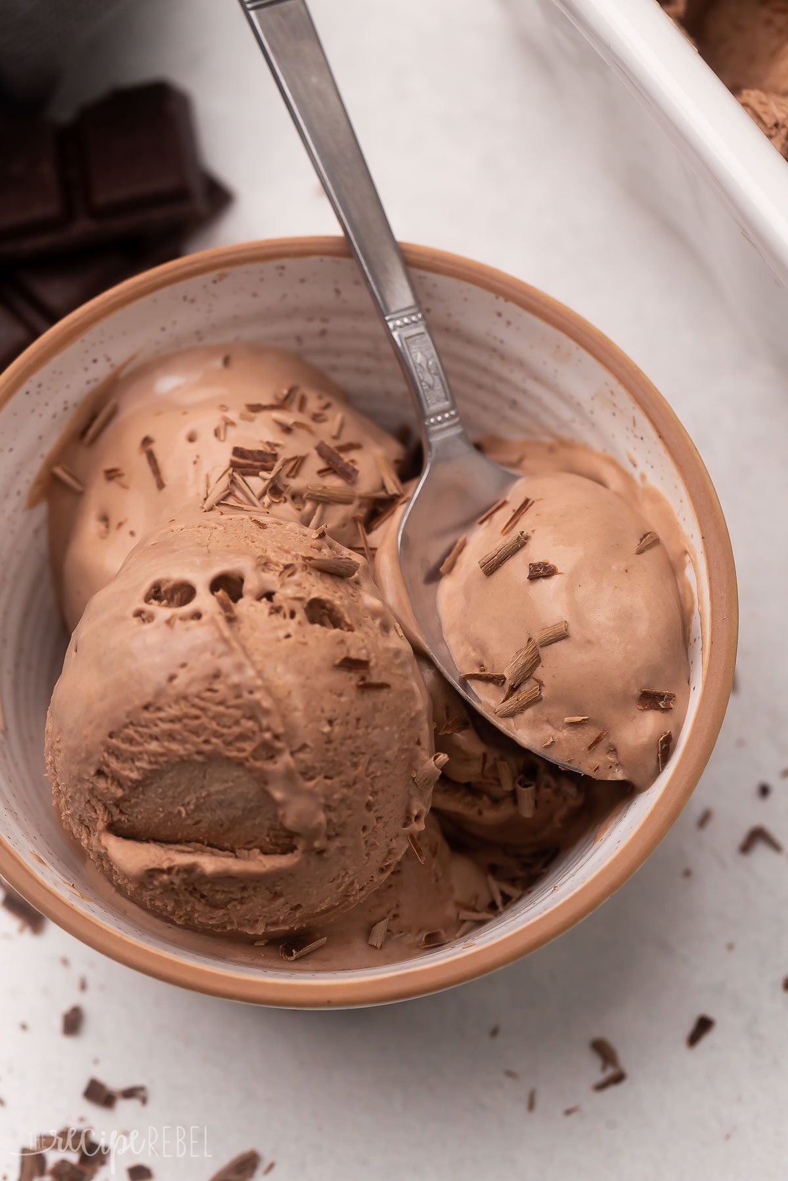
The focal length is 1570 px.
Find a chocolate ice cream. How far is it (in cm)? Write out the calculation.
Pixel: (318, 666)
Endpoints: (53, 548), (639, 785)
Size in pixels = sqrt((639 - 53)^2 + (785 - 548)^2) = 632 px
Real size: about 9.8 cm
Depth = focal length * real size / size in pixels = 1570 * 9.8 / 632 = 24.3 cm
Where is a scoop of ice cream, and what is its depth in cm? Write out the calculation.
Pixel: (241, 727)
Endpoints: (209, 515), (270, 933)
Size in pixels = sqrt((270 - 209)^2 + (933 - 515)^2) = 422 px
Real size: about 6.2 cm
Depth = focal length * real size / size in pixels = 1570 * 6.2 / 422 = 23.1 cm
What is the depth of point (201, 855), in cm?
23.0
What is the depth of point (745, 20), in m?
0.30
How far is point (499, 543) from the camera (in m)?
0.26
